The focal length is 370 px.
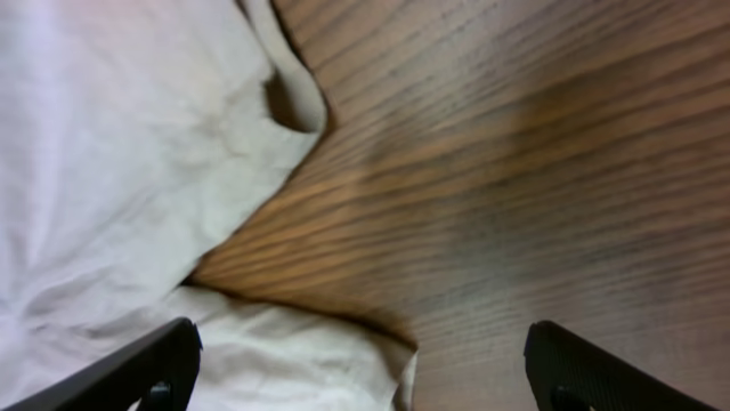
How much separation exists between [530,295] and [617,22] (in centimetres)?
11.2

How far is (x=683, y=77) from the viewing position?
0.12m

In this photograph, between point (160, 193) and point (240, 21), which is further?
point (160, 193)

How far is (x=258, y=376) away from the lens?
24.6 centimetres

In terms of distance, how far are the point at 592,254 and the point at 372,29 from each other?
5.13 inches

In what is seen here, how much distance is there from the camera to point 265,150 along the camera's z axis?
0.19 metres

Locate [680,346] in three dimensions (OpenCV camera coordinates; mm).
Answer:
(133, 60, 153)

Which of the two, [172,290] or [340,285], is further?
[172,290]

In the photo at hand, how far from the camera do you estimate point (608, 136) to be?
137 mm

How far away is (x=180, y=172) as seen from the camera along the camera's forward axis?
0.687 ft

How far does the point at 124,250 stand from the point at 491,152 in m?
0.24

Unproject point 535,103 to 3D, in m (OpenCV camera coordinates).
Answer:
(0.067, -0.039, 0.142)

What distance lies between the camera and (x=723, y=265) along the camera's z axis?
13.9 cm

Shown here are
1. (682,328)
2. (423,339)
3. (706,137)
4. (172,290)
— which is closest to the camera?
(706,137)

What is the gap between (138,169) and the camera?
8.61 inches

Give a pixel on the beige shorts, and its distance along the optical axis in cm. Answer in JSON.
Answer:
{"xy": [114, 148], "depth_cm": 22.0}

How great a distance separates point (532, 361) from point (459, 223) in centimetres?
8.1

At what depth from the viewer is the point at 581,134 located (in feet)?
0.46
